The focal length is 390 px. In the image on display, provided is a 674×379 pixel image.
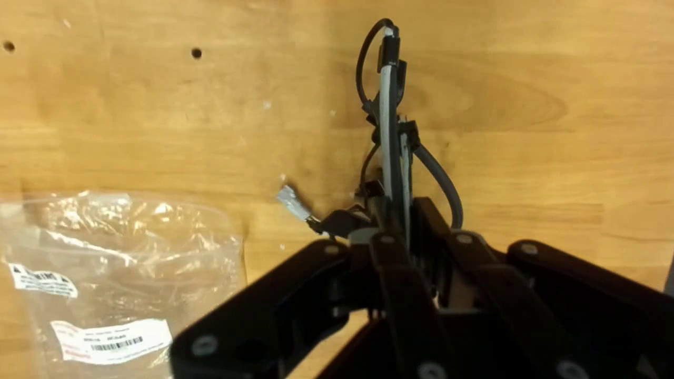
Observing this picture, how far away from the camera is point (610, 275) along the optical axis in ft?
0.36

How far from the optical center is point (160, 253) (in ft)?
1.32

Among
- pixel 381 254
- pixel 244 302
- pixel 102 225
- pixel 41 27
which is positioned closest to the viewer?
pixel 244 302

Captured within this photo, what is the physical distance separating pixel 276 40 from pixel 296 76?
3.6 cm

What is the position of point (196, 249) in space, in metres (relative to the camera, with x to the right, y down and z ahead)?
(-0.147, 0.060, 0.402)

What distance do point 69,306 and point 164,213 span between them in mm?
151

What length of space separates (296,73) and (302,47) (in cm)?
2.3

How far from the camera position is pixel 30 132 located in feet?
1.19

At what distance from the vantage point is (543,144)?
0.39 meters

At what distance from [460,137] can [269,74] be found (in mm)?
193

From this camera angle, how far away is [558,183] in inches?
15.77

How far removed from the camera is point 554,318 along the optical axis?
0.274ft

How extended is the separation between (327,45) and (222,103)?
0.11 metres

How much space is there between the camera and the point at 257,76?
0.36 m

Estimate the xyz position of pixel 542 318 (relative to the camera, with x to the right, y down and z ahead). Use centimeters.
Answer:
(4.4, 2.8, 8.3)

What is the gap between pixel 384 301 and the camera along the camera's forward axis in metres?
0.09

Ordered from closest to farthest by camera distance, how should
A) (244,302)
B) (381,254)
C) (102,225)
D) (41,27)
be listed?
1. (244,302)
2. (381,254)
3. (41,27)
4. (102,225)

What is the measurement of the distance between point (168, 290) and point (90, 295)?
0.08 metres

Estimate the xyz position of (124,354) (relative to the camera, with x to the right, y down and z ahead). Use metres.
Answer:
(-0.238, 0.182, 0.430)

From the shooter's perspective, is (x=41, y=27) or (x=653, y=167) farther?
(x=653, y=167)

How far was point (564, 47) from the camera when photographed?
364 mm

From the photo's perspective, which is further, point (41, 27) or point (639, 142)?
point (639, 142)

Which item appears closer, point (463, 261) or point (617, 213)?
point (463, 261)
